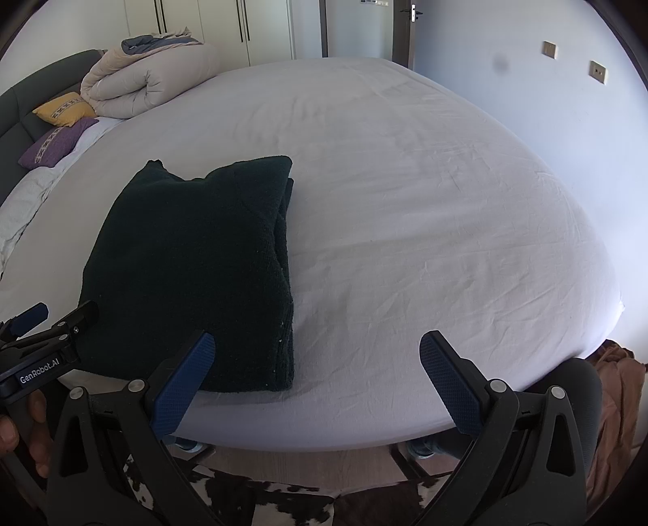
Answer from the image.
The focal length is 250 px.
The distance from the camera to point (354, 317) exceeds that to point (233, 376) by 6 cm.
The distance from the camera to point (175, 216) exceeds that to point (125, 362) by 6 cm.
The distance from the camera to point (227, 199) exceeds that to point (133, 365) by 7 cm.
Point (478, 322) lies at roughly 19 cm from the camera.
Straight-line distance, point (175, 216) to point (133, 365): 14 cm.
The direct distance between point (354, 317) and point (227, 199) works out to 16 cm.
